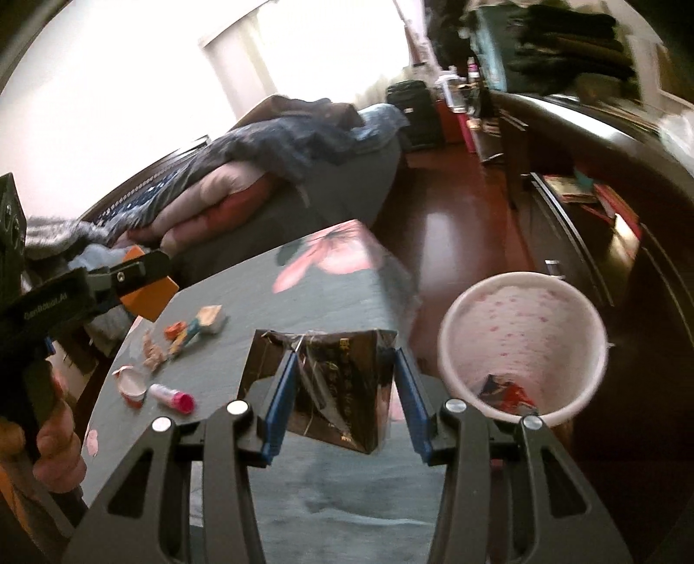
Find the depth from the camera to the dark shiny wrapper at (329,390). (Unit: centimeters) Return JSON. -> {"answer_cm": 10.7}
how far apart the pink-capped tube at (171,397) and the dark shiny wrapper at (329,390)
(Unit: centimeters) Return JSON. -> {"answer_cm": 24.0}
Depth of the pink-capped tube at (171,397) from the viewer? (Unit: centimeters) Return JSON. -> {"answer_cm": 23.1}
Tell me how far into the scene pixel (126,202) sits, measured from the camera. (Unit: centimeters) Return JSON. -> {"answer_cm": 164.8}
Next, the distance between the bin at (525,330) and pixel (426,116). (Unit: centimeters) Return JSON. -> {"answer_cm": 250.8}
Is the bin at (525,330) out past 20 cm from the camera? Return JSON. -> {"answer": true}
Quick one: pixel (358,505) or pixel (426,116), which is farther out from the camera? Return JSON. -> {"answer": "pixel (426,116)"}
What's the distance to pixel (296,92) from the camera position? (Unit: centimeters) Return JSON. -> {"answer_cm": 249.7}
